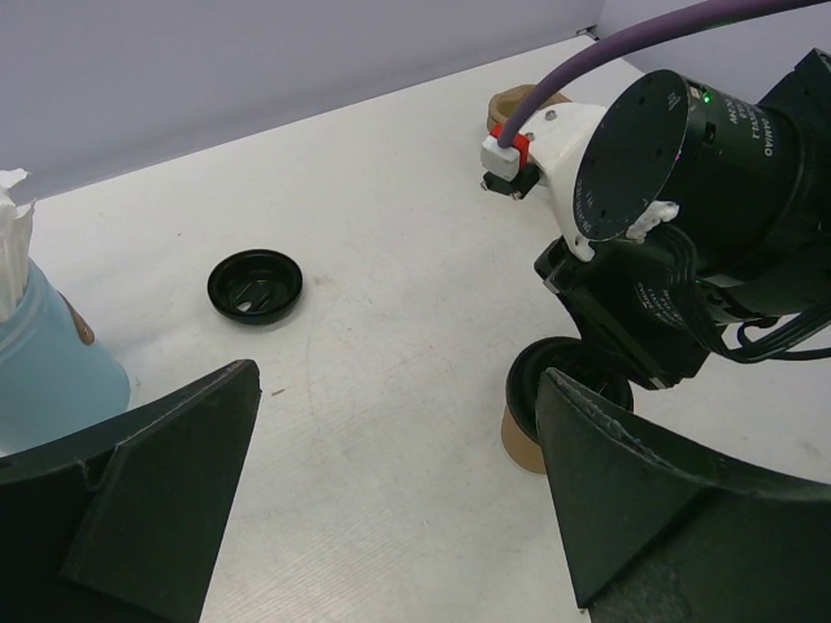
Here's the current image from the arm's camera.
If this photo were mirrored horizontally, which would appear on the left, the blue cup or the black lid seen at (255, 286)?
The black lid.
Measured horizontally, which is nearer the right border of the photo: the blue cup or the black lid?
The black lid.
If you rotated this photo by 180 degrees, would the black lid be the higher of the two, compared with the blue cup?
No.
